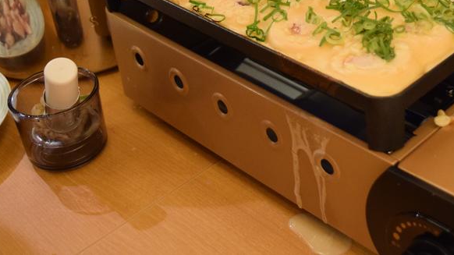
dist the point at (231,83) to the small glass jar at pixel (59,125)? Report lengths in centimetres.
Somewhere around 14.6 cm.

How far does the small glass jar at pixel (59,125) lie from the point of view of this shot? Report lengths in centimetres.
Approximately 80.8 cm.

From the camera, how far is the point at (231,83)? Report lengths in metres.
It's about 0.755 m away.

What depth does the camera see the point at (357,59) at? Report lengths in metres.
It's roughly 0.726 m from the lens.

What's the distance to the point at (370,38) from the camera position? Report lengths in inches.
Approximately 29.1 in.

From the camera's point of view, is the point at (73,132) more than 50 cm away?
Yep.

